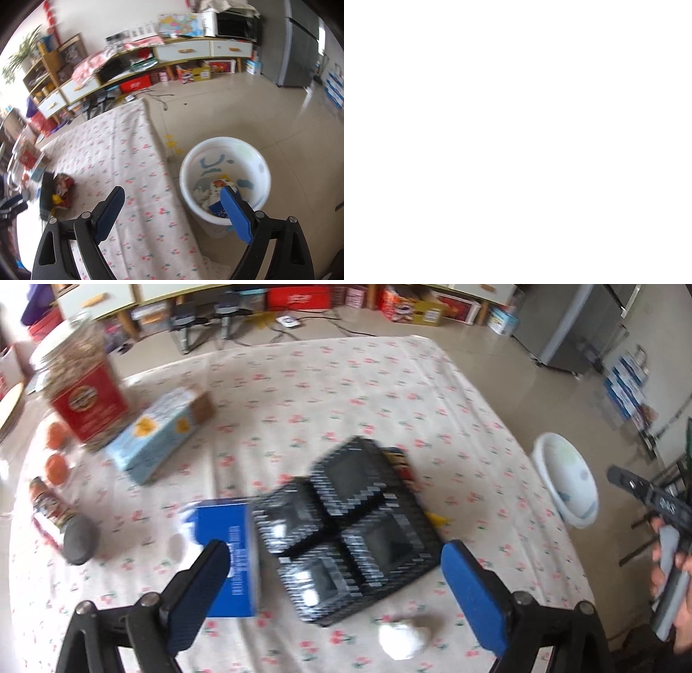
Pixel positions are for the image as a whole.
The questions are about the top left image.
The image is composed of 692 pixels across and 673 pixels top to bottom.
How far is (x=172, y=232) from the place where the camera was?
19.0 cm

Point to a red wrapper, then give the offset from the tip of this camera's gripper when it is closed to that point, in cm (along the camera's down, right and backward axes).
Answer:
(61, 187), offset (4.6, -25.6, -8.9)

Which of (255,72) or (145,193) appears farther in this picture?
(255,72)

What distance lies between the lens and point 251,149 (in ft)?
0.853

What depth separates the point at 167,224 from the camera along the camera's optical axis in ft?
0.655

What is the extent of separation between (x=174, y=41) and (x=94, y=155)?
1.032 meters

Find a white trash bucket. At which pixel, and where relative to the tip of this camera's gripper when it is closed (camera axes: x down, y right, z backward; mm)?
(225, 163), offset (-3, 147, -223)

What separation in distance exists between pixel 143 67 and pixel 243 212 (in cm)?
112.5

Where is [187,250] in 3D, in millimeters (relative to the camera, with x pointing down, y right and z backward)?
(157, 23, -169)

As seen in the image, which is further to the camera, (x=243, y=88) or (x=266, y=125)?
(x=243, y=88)

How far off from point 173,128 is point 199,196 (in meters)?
0.479

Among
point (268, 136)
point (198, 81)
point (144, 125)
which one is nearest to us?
point (144, 125)

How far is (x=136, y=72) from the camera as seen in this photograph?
908 mm

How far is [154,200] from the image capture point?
0.229 metres

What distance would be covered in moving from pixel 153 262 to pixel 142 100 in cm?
45.3

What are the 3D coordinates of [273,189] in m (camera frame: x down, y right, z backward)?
(0.173, 0.462, -0.467)

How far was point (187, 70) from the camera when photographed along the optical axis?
95.9 centimetres

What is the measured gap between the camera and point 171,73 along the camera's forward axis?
1058 mm

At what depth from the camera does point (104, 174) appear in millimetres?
270
